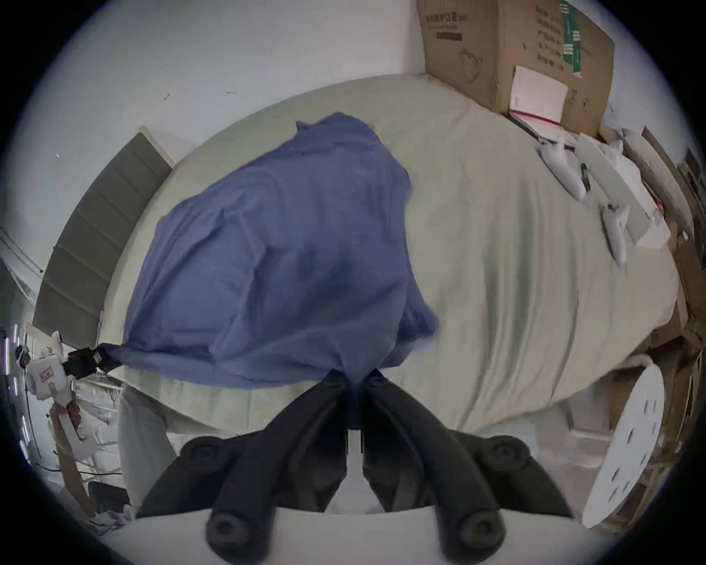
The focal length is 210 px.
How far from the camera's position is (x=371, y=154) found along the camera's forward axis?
0.27 m

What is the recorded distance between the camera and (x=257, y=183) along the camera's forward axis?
28.8 cm

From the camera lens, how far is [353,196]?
9.66 inches

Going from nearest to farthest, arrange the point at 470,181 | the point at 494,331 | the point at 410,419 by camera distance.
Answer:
1. the point at 410,419
2. the point at 494,331
3. the point at 470,181

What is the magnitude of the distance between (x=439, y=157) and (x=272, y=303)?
1.074ft

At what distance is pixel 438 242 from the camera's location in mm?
219

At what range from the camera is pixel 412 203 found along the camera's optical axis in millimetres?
250

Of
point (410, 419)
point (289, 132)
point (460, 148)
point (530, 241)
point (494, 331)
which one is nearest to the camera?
point (410, 419)

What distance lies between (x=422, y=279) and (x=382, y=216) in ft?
0.28

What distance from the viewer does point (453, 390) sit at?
15.9 centimetres

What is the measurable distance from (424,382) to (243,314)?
7.79 inches

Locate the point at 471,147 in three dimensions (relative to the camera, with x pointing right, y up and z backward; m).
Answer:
(0.210, 0.241, -0.283)

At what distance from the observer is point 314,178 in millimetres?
263

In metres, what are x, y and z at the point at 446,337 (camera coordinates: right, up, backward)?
(0.087, -0.051, -0.178)

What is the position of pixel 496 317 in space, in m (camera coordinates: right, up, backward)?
(0.140, -0.034, -0.172)

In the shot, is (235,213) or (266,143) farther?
(266,143)

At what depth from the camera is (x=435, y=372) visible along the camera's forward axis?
0.17m

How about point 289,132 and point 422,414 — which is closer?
point 422,414

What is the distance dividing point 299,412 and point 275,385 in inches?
5.21

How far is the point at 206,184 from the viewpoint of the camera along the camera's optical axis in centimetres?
44.8

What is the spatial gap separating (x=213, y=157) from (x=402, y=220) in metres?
0.74

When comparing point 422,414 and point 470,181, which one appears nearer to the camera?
point 422,414

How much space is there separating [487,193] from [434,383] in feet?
0.83
